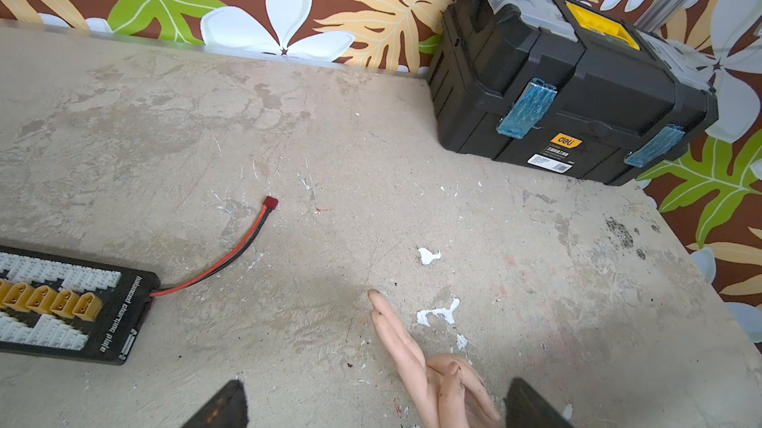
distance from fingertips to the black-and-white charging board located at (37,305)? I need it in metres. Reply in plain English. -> Distance from the fingertips to the black-and-white charging board located at (37,305): 0.282 metres.
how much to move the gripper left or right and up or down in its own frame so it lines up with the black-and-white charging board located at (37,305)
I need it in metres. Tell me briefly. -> Move 0.250 metres to the left and 0.064 metres down.
